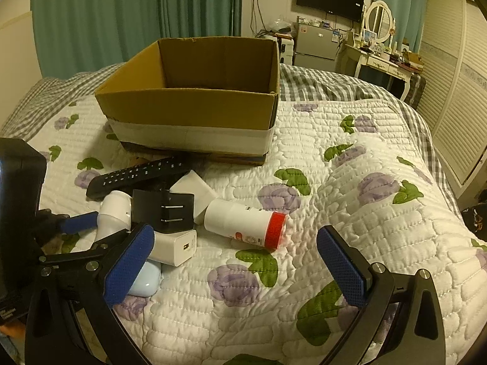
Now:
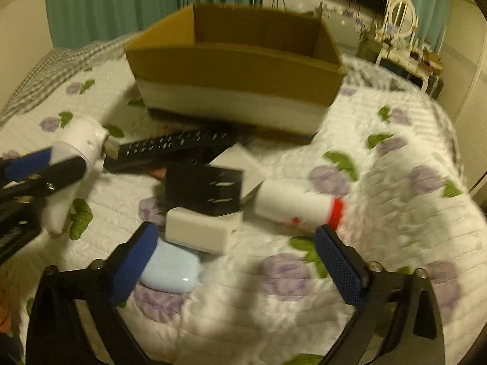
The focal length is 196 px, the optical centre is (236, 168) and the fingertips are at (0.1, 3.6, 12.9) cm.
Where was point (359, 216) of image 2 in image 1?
[306, 228]
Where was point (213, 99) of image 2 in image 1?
[170, 133]
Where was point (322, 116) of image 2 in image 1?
[266, 138]
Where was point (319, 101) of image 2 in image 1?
[260, 125]
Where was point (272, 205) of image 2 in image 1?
[217, 222]
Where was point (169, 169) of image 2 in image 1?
[134, 196]
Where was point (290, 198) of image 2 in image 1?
[232, 216]
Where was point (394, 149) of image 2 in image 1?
[349, 159]
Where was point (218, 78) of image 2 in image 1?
[170, 116]
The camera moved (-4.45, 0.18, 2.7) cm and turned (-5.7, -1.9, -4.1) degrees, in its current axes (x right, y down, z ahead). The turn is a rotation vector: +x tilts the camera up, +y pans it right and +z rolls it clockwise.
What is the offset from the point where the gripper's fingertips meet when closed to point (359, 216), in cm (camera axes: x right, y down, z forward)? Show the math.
Same point in image 1: (306, 228)
Lens distortion: too large to triangulate
Estimated depth ≈ 15.8 cm
Right of the camera ≈ 11.9 cm
Down from the camera ≈ 4.6 cm
Offset = (right, down, depth) − fingertips = (11.9, 4.6, 15.8) − (0.1, 3.6, 12.9) = (11.8, 1.0, 2.9) cm
Is that point where the fingertips would close? no
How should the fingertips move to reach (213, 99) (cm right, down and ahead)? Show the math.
Same point in image 1: (170, 133)
Lens distortion: too large to triangulate
Estimated depth ≈ 18.5 cm
Right of the camera ≈ -2.3 cm
Down from the camera ≈ -6.9 cm
Offset = (right, down, depth) − fingertips = (-2.3, -6.9, 18.5) − (0.1, 3.6, 12.9) = (-2.4, -10.5, 5.6) cm
Is that point where the fingertips would close? no
